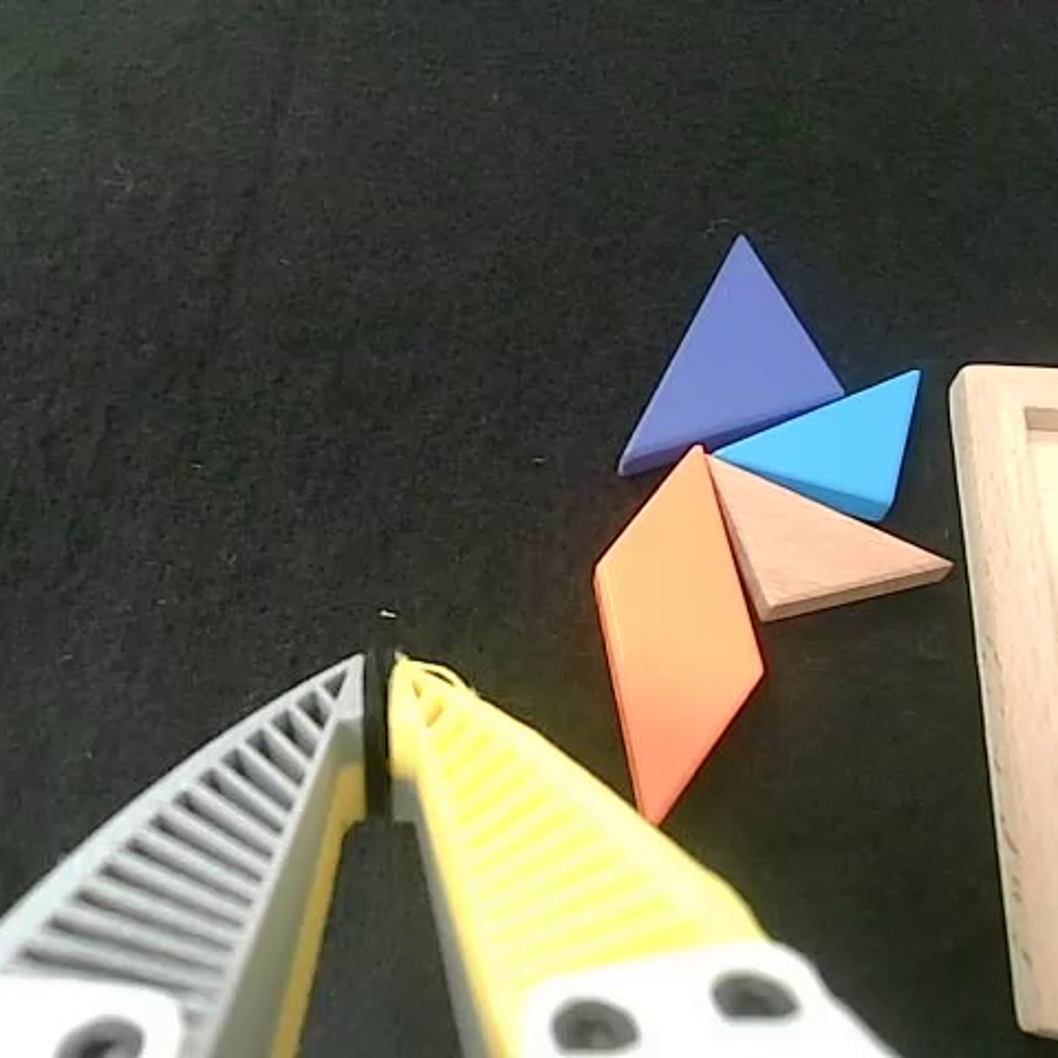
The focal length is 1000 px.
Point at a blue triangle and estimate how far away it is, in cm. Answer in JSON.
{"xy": [836, 452], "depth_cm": 18.8}
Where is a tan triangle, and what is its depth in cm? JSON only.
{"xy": [807, 556], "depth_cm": 17.8}
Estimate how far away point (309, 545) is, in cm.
19.7
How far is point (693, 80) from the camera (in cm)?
25.3
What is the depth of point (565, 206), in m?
0.236
